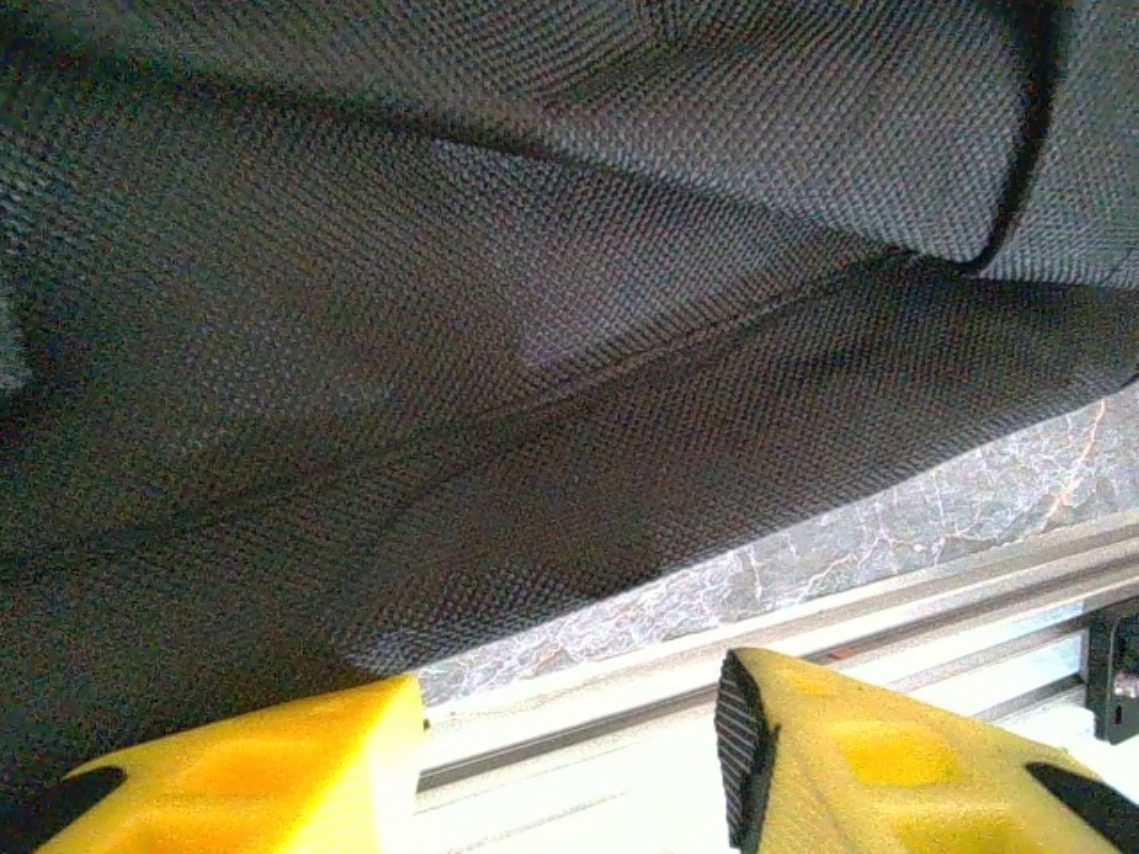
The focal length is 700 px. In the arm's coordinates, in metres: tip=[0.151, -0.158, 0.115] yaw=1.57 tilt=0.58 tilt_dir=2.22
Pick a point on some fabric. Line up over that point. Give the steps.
Fabric: at (440, 324)
Spot straight below the gripper: (388, 516)
Offset right in the image: about -0.016 m, after correcting for the viewing angle (in raw pixels, the point is right of the landing spot)
Offset up in the image: about 0.048 m
Image right, in the arm's axes = (cos(yaw), sin(yaw)) = (cos(1.57), sin(1.57)) = (0.001, 1.000)
Image up, in the arm's axes = (-sin(yaw), cos(yaw)) = (-1.000, 0.001)
Move = offset right * image right + offset up * image up = -0.016 * (0.001, 1.000) + 0.048 * (-1.000, 0.001) = (-0.048, -0.016) m
New position = tip + move = (0.151, -0.158) + (-0.048, -0.016) = (0.103, -0.174) m
Distance to move = sqrt((-0.048)^2 + (-0.016)^2) = 0.051 m
Lined up to begin with (within 0.02 m)? 0.051 >= 0.02, so no
